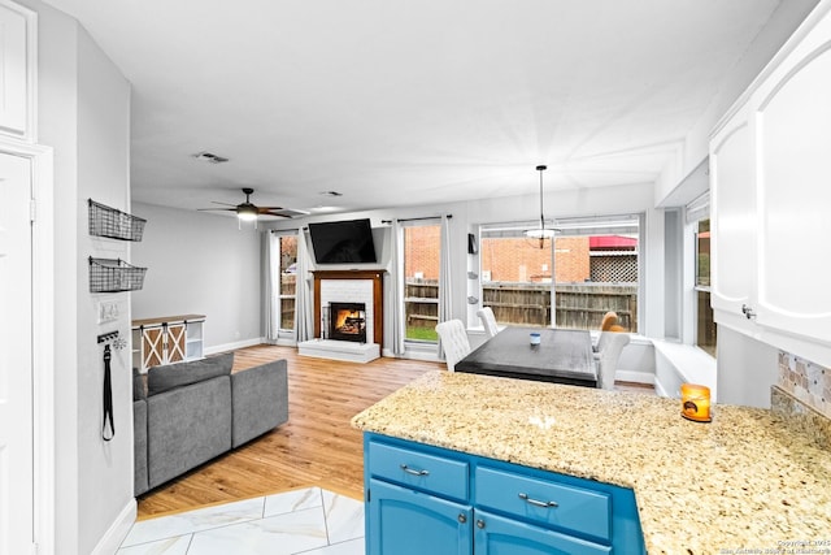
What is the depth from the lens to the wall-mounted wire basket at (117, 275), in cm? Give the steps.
Opposite edges: (88, 274), (146, 274)
Real size parallel to the image plane ≈ 29.2 cm
Size in the image = 146 - 88 = 58 px
Focal length ≈ 380 px
Distance = focal length * real size / size in the image = 380 * 29.2 / 58 = 191.3 cm
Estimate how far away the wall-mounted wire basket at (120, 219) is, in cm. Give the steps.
Opposite edges: (88, 216), (142, 236)
Real size parallel to the image plane ≈ 29.6 cm
Size in the image = sqrt((142 - 88)^2 + (236 - 216)^2) = 58 px
Distance = focal length * real size / size in the image = 380 * 29.6 / 58 = 193.9 cm
